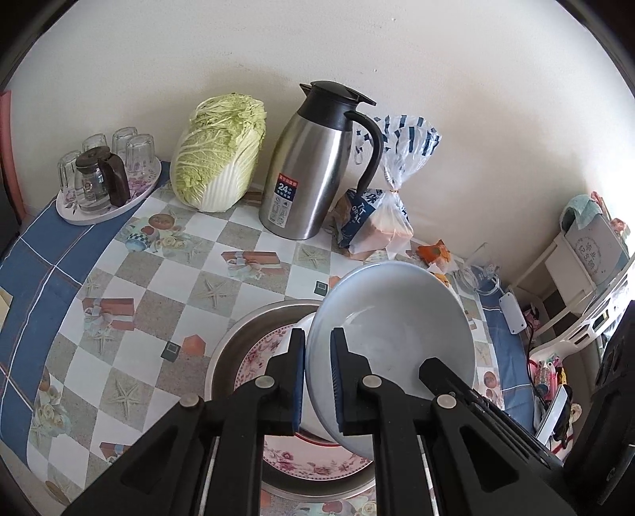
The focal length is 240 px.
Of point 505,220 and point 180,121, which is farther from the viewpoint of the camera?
point 505,220

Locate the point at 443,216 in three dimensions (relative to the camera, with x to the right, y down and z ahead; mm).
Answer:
(316, -141, 535)

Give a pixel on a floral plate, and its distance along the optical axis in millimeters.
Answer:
[254,357], 238 millimeters

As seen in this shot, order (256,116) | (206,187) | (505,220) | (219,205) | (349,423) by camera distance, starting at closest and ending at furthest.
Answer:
(349,423) < (256,116) < (206,187) < (219,205) < (505,220)

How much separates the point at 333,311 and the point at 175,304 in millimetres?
249

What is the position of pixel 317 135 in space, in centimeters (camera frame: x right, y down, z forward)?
(0.1, -19.7, 31.1)

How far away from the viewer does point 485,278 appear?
19.43 inches

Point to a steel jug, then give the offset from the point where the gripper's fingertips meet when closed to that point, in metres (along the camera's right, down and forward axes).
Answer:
[313,167], offset (-0.004, -0.193, 0.211)

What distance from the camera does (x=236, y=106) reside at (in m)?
0.28

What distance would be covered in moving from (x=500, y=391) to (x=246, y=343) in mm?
515

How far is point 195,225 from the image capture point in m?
0.38

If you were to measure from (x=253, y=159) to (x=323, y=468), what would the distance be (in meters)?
0.43

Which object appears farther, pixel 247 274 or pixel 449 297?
pixel 247 274

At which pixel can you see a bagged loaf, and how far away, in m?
(381, 214), 0.380 m

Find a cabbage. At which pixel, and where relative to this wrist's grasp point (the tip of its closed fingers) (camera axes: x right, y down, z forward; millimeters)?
[218, 155], offset (-141, -204, 171)

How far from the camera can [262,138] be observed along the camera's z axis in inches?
13.04

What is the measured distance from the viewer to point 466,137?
1.246 feet

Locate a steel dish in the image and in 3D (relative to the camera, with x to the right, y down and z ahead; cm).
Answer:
(238, 337), at (-8.2, 6.8, 24.0)

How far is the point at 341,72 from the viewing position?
326mm

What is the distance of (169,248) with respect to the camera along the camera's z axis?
1.098 feet

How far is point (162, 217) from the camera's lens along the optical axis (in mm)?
364

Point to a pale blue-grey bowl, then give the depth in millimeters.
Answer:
(393, 341), 159 millimeters

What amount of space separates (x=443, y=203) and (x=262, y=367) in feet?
1.71
